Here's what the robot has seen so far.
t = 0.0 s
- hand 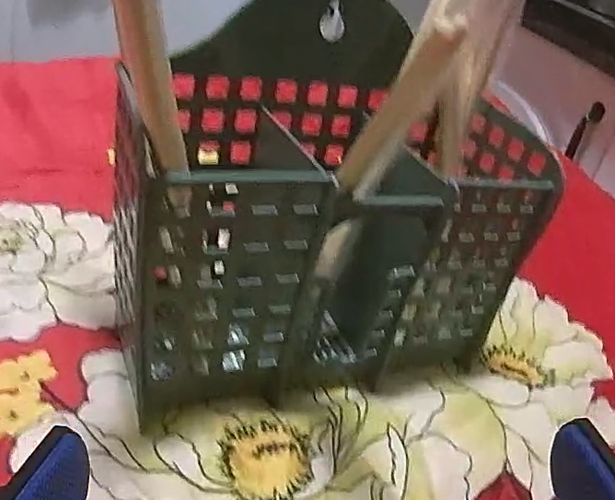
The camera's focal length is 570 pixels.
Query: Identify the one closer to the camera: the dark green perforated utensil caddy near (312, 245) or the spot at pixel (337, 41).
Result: the dark green perforated utensil caddy near (312, 245)
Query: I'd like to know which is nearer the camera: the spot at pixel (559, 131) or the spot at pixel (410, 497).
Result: the spot at pixel (410, 497)
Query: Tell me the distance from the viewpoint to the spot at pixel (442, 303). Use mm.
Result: 247 millimeters
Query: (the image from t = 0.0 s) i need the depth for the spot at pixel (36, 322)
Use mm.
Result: 230 millimeters
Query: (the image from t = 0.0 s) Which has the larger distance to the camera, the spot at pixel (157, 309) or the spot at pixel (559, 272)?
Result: the spot at pixel (559, 272)
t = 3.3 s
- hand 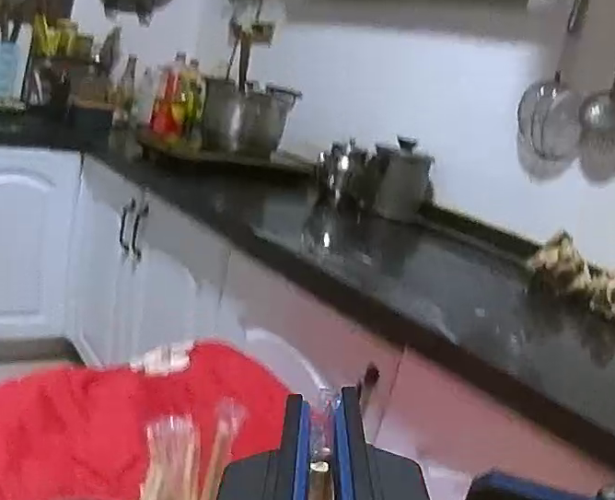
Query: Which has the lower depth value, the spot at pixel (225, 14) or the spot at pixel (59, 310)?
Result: the spot at pixel (59, 310)
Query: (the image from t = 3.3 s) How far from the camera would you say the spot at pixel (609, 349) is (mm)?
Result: 651 millimeters
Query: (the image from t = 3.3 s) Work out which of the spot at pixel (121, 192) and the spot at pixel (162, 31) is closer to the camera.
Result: the spot at pixel (121, 192)
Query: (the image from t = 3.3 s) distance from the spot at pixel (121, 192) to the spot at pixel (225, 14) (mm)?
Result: 1021 millimeters
